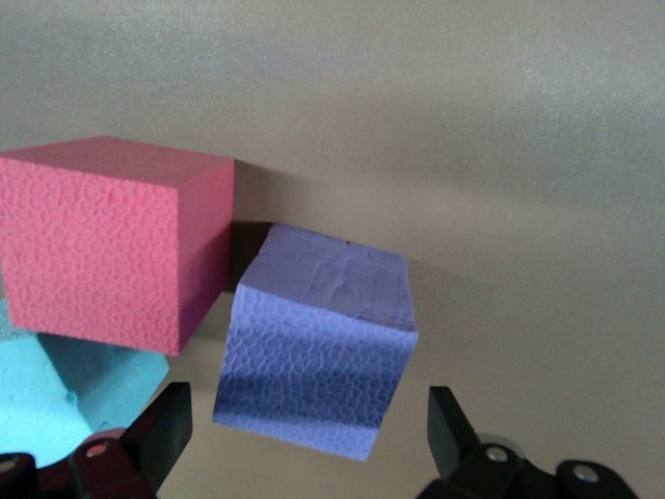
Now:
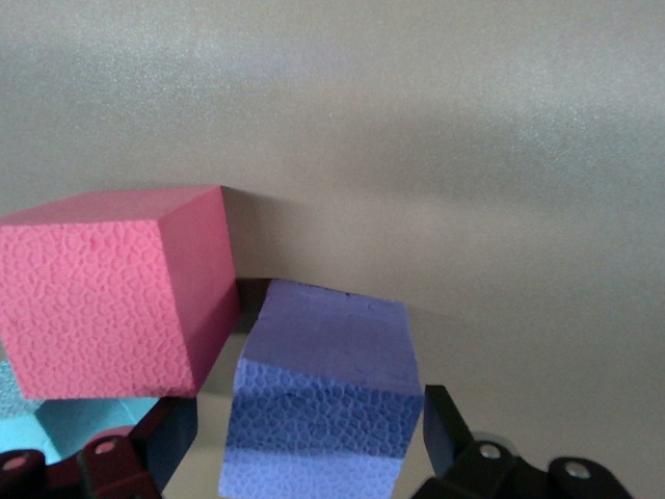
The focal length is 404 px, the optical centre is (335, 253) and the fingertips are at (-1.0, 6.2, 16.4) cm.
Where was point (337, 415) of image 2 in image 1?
[331, 347]
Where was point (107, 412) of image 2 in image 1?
[104, 347]
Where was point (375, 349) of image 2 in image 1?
[372, 291]
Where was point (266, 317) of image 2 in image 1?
[266, 253]
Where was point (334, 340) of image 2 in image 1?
[332, 279]
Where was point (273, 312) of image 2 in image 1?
[273, 250]
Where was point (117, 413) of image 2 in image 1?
[117, 349]
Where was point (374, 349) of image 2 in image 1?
[371, 291]
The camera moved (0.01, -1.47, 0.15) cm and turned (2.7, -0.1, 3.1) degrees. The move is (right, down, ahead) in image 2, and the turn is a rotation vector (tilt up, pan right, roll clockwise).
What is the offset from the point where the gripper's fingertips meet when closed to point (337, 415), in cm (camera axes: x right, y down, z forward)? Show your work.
Match in image 1: (331, 347)
Lens distortion: small
Corrected for the turn = (331, 347) rotated by (-2.7, 0.1, -3.1) degrees = (337, 367)
Shift in y = 367 - 415 = -48 px
Pixels from centre = 367 - 253 = 114 px
Depth = (focal length * move down - pixels from centre * move ahead) / shift = (404 * (-1.47) - 114 * 0.15) / (-48) = (-593.88 - 17.1) / (-48) = -610.98 / (-48) = 12.7 cm
Right of the camera = (x - centre x) * depth / focal length = (337 - 335) * 12.7 / 404 = 0.1 cm
Down from the camera = (y - centre y) * depth / focal length = (415 - 253) * 12.7 / 404 = 5.1 cm
From the fingertips = (right, down, depth) - fingertips = (0.1, 5.1, 12.7) - (-1.0, 6.2, 16.4) = (1.1, -1.1, -3.7) cm
If I closed now, would that point be between the fingertips? maybe
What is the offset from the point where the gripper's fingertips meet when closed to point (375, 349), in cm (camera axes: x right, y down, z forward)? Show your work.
Match in image 1: (372, 291)
Lens distortion: small
Corrected for the turn = (372, 291) rotated by (-2.7, 0.1, -3.1) degrees = (375, 308)
Shift in y = 308 - 349 = -41 px
Pixels from centre = 308 - 253 = 55 px
Depth = (focal length * move down - pixels from centre * move ahead) / shift = (404 * (-1.47) - 55 * 0.15) / (-41) = (-593.88 - 8.25) / (-41) = -602.13 / (-41) = 14.7 cm
Right of the camera = (x - centre x) * depth / focal length = (375 - 335) * 14.7 / 404 = 1.5 cm
Down from the camera = (y - centre y) * depth / focal length = (349 - 253) * 14.7 / 404 = 3.5 cm
From the fingertips = (right, down, depth) - fingertips = (1.5, 3.5, 14.7) - (-1.0, 6.2, 16.4) = (2.5, -2.7, -1.7) cm
If I closed now, would that point be between the fingertips? no
